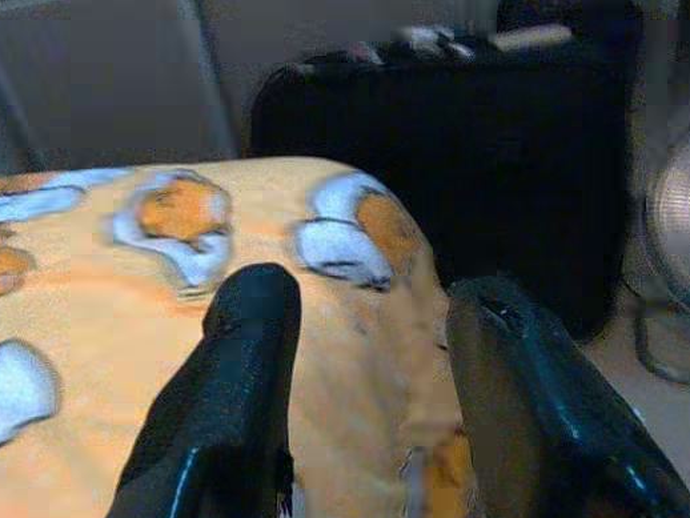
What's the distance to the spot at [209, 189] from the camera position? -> About 23.8 in
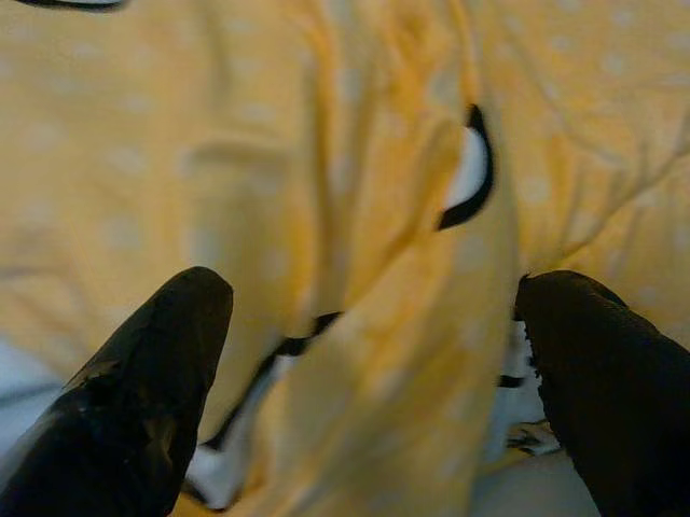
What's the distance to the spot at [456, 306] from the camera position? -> About 5.9 in
